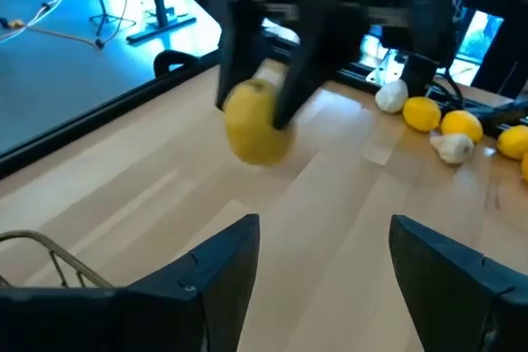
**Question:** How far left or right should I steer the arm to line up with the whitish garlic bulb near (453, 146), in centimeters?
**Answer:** right 22.0 centimeters

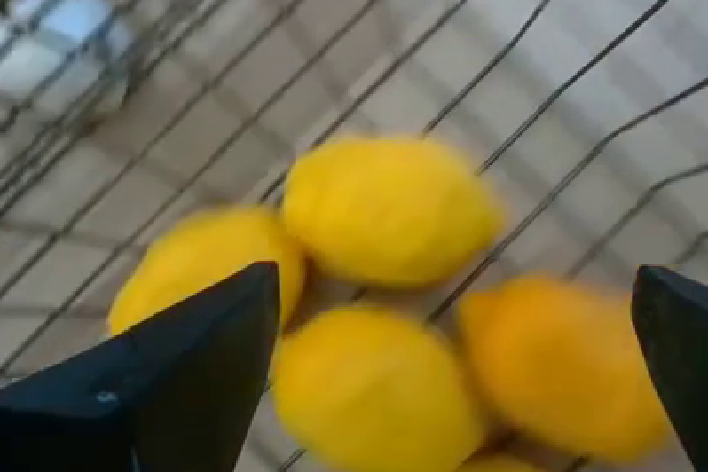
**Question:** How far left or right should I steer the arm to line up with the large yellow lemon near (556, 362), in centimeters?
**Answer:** right 4.0 centimeters

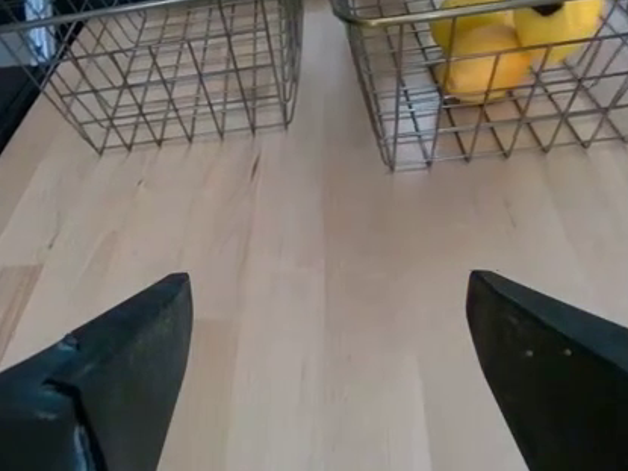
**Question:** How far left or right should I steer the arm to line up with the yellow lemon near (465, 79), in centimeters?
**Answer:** right 12.3 centimeters

